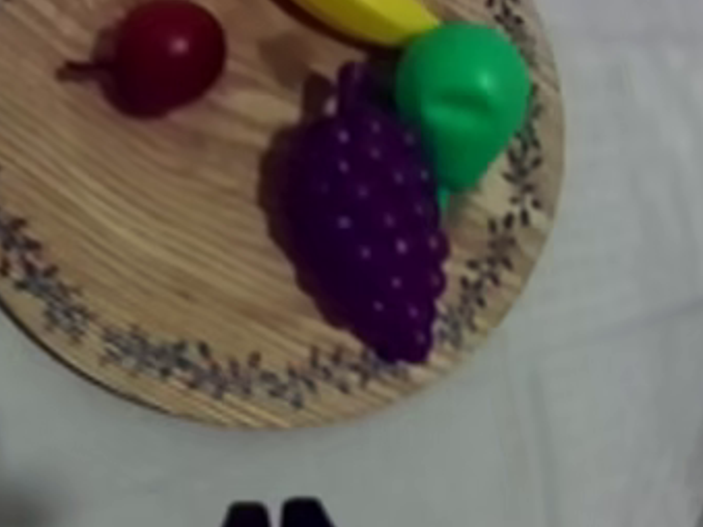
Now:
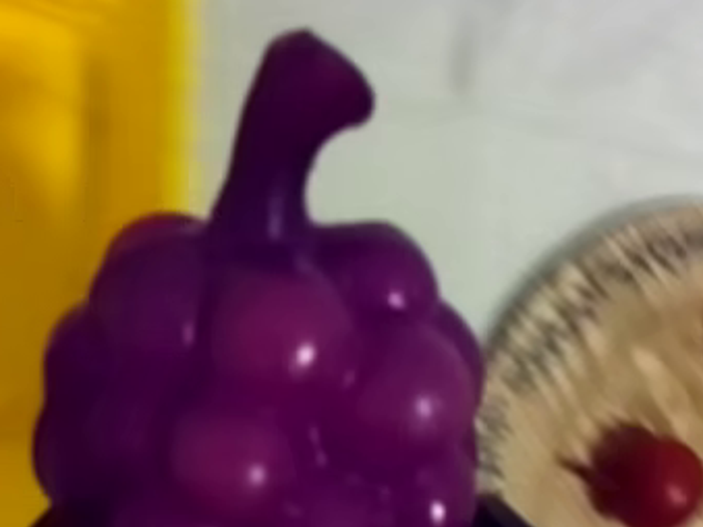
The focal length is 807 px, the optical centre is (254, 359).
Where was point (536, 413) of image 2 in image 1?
[7, 32]
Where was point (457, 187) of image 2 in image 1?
out of view
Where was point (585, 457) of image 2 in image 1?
[82, 58]
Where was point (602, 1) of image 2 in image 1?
out of view
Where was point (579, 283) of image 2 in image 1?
out of view
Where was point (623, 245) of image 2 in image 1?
out of view
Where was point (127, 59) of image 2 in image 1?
out of view
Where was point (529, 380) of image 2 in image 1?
out of view
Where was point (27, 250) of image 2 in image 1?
out of view
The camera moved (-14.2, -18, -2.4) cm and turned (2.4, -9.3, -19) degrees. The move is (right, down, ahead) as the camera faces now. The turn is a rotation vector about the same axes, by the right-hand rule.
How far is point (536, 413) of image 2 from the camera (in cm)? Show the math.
Match in image 1: (7, 32)
Lens distortion: too large to triangulate
Estimated depth ≈ 36.9 cm
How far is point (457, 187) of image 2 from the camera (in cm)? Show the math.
Match in image 1: out of view, so can't triangulate
Estimated depth ≈ 36.5 cm
